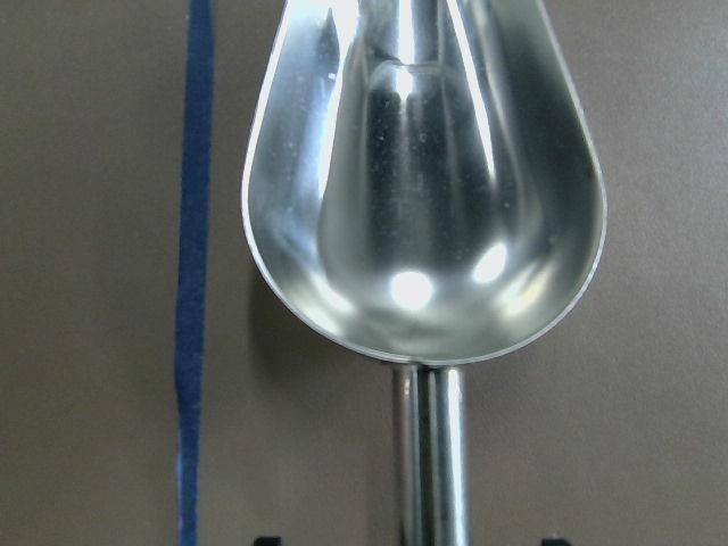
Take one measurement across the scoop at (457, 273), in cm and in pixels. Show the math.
Real size ≈ 10.5 cm
Opposite edges: (262, 273), (593, 273)
Size in pixels = 593 - 262 = 331 px
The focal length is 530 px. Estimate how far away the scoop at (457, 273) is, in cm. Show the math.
Distance = focal length * real size / size in pixels = 530 * 10.5 / 331 = 16.8 cm
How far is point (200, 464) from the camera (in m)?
0.175
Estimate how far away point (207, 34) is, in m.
0.191
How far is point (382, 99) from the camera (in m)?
0.182
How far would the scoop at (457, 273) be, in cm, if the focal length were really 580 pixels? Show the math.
Distance = focal length * real size / size in pixels = 580 * 10.5 / 331 = 18.4 cm
